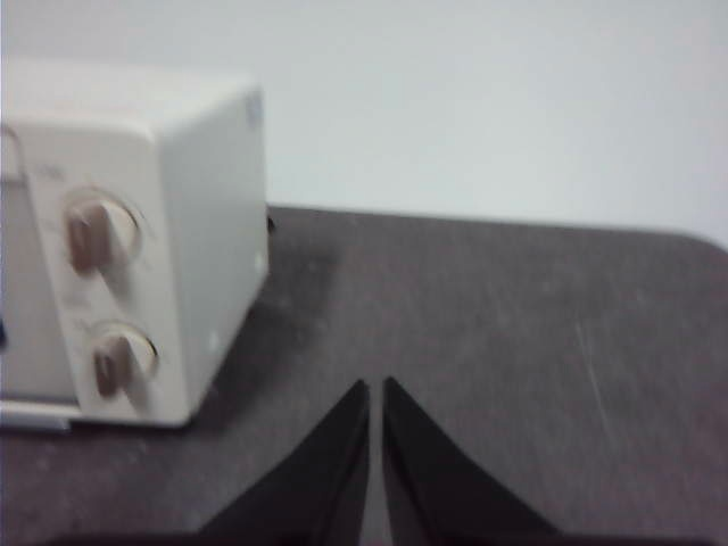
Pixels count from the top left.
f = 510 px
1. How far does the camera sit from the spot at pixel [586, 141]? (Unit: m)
0.676 m
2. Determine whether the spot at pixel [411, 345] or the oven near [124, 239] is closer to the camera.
the oven near [124, 239]
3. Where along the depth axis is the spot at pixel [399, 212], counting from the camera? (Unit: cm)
73.4 cm
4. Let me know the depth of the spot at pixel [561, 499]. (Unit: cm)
31.0 cm
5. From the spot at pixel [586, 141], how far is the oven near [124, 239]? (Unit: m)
0.607 m
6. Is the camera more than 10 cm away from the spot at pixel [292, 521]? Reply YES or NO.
NO
